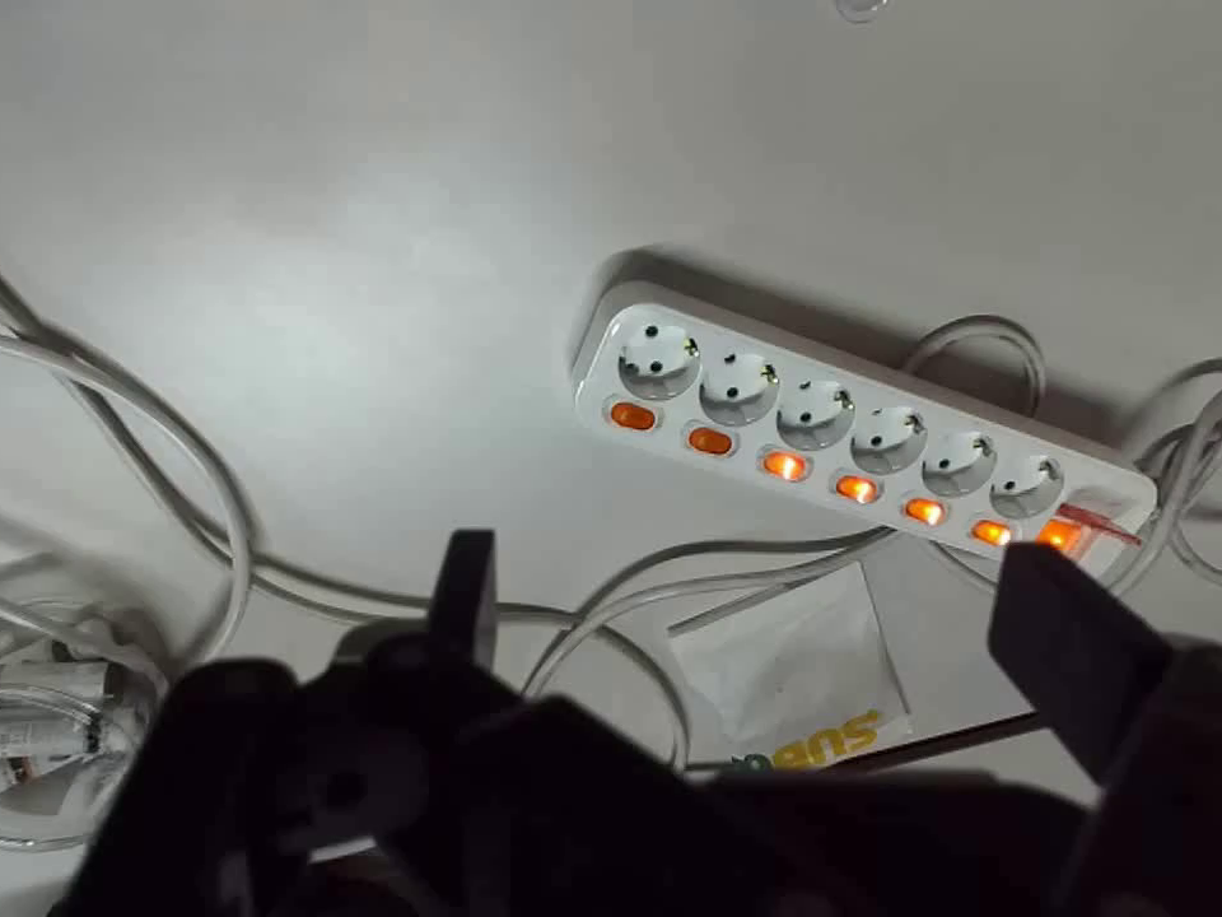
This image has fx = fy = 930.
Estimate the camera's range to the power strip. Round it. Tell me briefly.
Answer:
The depth is 47 centimetres.
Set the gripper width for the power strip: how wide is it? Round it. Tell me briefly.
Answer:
8 centimetres, roughly.
